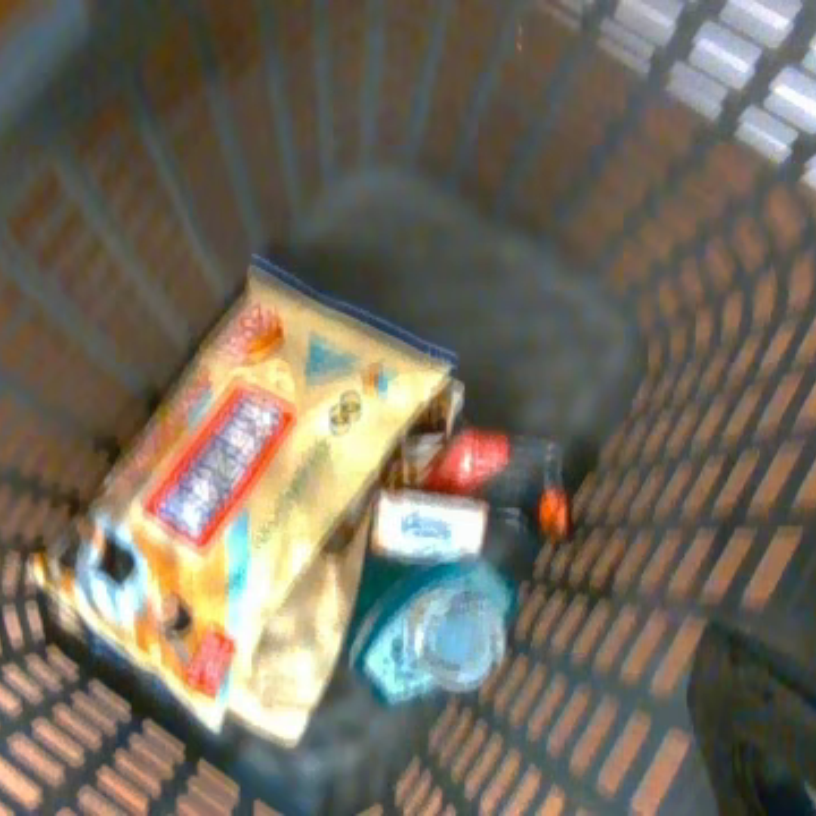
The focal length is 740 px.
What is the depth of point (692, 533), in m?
0.280
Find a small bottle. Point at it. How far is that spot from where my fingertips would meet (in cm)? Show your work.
Where the fingertips would meet: pixel (329, 670), depth ≈ 9.5 cm
Small bottle: pixel (436, 624), depth ≈ 37.7 cm
Ahead = object depth - fingertip depth = 37.7 - 9.5 = 28.2 cm
Right of the fingertips ≈ 5.2 cm
Down from the fingertips ≈ 7.6 cm
Distance = sqrt(ahead^2 + right^2 + down^2) = sqrt(28.2^2 + 5.2^2 + 7.6^2) = 29.7 cm
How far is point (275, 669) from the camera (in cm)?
38.4
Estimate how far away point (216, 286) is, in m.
0.411
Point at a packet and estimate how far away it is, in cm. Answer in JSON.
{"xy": [232, 511], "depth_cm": 36.5}
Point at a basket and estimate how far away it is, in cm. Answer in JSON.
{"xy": [697, 295], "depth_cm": 39.9}
